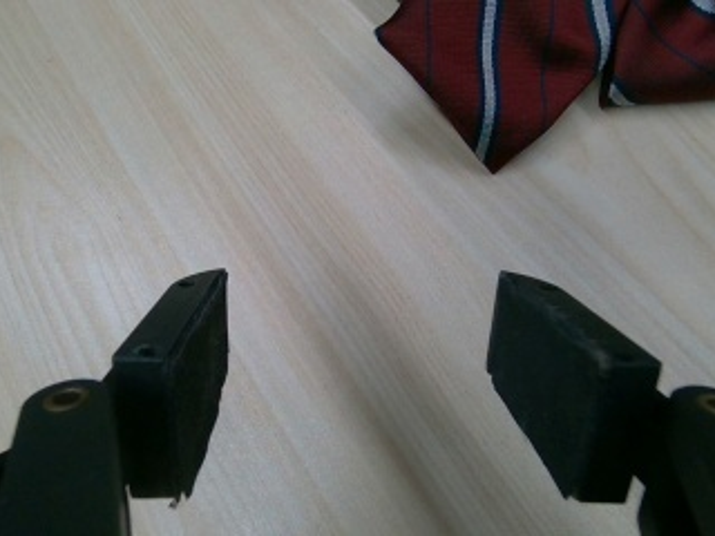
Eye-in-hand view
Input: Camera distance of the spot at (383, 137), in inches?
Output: 6.9 in or so.
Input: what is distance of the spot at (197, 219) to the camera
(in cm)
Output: It's 17.2 cm away.
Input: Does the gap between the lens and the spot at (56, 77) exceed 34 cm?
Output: Nope.
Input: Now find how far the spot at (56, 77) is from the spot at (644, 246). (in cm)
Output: ~22.9 cm
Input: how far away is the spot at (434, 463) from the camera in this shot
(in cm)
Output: Roughly 15.0 cm.
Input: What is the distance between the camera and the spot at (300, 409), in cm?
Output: Roughly 15.5 cm.
